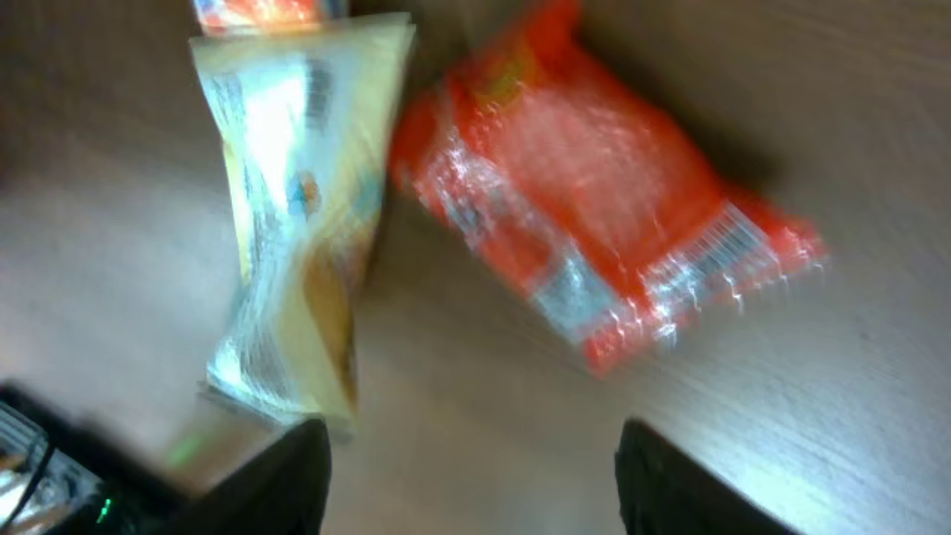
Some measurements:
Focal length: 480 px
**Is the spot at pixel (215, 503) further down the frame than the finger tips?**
Yes.

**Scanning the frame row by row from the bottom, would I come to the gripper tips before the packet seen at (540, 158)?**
Yes.

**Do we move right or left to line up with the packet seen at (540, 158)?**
My answer: right.

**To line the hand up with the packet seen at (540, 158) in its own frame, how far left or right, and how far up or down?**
Move the gripper 2.6cm right and 3.1cm up.

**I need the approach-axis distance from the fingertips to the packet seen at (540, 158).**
11.6cm or so.

